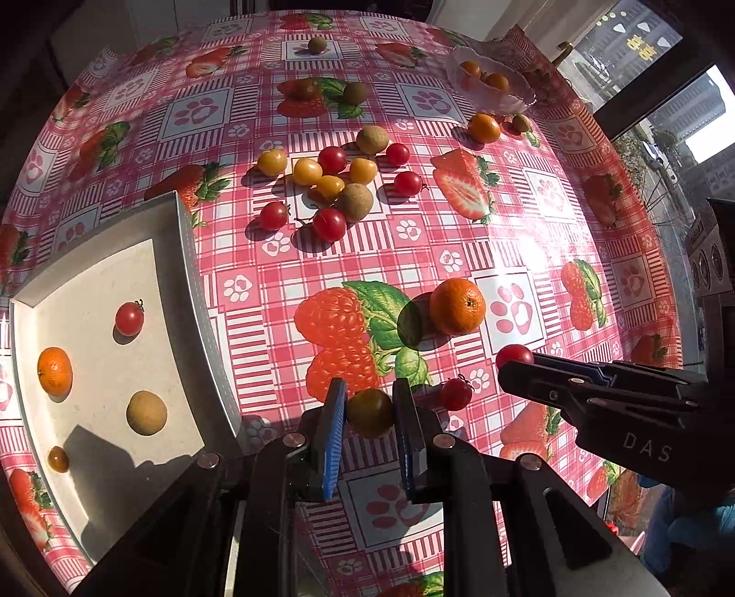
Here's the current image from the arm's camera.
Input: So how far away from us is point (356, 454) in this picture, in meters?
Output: Looks like 0.170 meters.
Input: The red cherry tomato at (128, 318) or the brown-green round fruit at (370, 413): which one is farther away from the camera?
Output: The red cherry tomato is further.
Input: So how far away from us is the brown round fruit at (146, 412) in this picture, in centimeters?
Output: Maybe 12.1 centimeters.
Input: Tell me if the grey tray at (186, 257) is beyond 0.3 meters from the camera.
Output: No
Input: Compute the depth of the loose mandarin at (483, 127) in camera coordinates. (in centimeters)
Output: Its depth is about 23.0 centimeters.
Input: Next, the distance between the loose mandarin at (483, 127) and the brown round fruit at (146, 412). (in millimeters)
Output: Around 369 millimeters.
